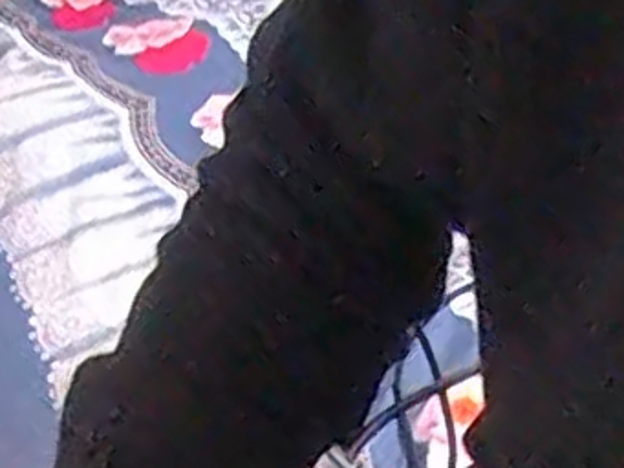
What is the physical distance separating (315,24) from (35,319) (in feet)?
1.61

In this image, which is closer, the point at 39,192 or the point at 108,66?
the point at 39,192

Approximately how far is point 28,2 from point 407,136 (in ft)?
2.88

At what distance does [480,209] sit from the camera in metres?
0.37

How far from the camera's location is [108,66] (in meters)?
1.03

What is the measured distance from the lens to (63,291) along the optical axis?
816mm

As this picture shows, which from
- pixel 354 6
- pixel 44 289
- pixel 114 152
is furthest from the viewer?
pixel 114 152

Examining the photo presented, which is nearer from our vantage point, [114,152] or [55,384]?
[55,384]

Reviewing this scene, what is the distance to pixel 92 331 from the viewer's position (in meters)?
0.78

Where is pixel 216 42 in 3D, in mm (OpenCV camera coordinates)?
(-87, -175, 1021)

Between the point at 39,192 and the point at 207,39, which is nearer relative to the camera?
the point at 39,192

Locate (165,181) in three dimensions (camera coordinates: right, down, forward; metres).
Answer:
(-0.120, -0.042, 0.913)

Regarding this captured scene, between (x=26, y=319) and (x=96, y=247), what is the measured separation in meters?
0.08

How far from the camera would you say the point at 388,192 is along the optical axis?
14.46 inches

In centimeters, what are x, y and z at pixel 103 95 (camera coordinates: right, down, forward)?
(-18.7, -12.4, 99.5)

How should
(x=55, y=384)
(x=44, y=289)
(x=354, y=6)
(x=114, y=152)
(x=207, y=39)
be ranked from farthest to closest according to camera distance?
1. (x=207, y=39)
2. (x=114, y=152)
3. (x=44, y=289)
4. (x=55, y=384)
5. (x=354, y=6)

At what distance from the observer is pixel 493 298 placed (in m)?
0.37

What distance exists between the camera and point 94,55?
105.1 cm

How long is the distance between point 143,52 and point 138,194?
20.3cm

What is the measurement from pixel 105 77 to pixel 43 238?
218 mm

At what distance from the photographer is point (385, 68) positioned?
36.2 cm

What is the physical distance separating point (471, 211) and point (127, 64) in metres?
0.72

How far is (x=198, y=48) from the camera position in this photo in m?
1.02
